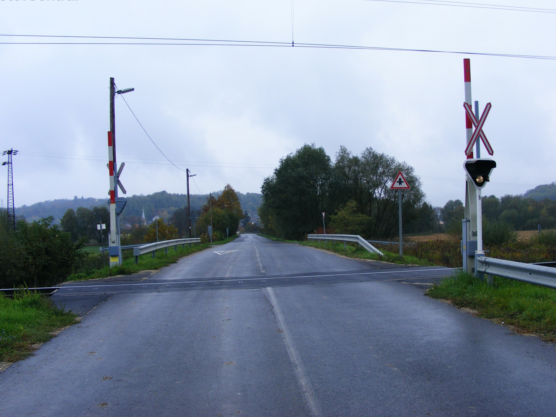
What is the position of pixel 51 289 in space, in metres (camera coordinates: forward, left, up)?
(11.29, 5.83, -2.09)

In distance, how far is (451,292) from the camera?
8.82m

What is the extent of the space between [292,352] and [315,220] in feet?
198

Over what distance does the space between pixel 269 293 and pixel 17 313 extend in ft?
16.8

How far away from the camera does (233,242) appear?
60113 millimetres

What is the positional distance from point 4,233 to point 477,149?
911 inches

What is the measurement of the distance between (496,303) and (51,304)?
8.44m

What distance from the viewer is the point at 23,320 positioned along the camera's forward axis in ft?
24.6

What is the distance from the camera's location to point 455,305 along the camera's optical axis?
8.19 metres

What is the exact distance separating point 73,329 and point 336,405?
5.30m

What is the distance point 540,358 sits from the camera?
4.97 meters

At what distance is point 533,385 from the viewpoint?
4185 mm

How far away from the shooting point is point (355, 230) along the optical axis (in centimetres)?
4273

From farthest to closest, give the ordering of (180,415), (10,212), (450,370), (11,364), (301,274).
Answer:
(10,212) → (301,274) → (11,364) → (450,370) → (180,415)

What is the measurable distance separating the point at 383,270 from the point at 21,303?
10154 millimetres

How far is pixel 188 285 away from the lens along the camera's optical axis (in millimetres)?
12153

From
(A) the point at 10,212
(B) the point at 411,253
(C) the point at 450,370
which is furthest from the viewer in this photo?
(A) the point at 10,212

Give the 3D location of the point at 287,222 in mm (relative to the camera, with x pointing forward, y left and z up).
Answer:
(66156, -1425, -2202)

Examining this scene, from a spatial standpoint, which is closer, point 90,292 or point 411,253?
point 90,292

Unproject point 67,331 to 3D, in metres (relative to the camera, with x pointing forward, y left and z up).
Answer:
(7.36, 3.54, -2.06)

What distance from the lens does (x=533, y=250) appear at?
2329 centimetres

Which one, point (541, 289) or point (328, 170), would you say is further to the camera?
point (328, 170)

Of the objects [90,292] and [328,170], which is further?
[328,170]
